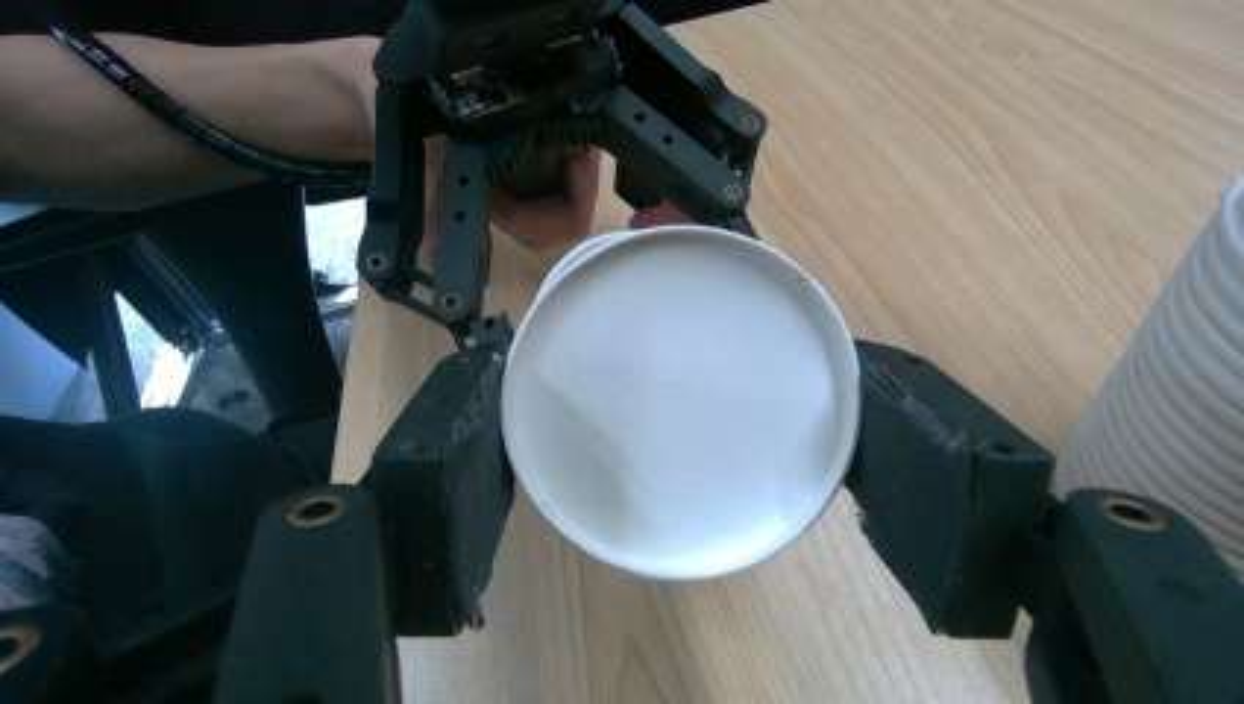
**I'm curious how wide the white paper cup at (679, 388) is.**
Approx. 5.1 cm.

**Let me know the depth of the white paper cup at (679, 388).**
Approx. 9.3 cm.

